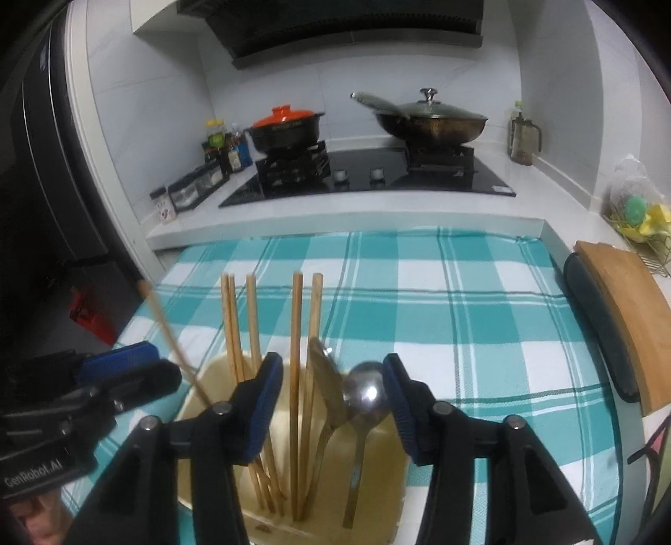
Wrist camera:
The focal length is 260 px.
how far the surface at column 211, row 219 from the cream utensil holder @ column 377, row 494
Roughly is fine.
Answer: 64 cm
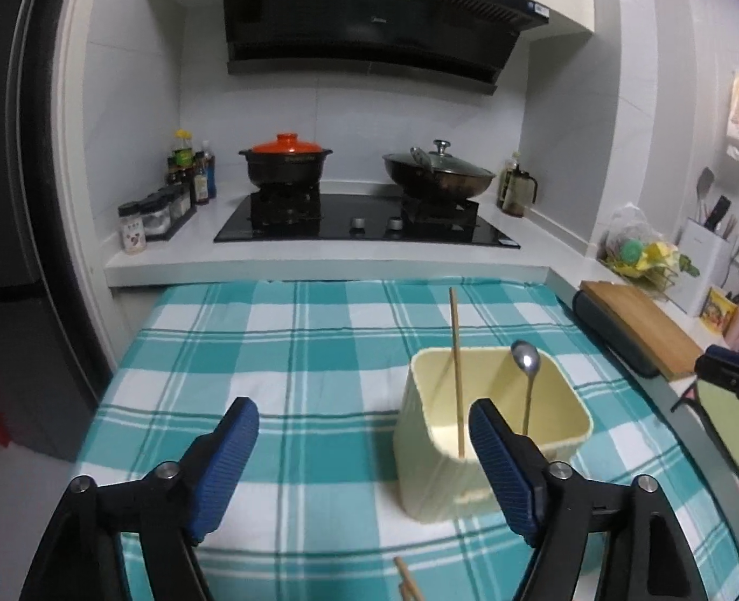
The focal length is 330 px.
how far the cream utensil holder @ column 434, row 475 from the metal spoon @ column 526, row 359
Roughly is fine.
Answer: 16 cm
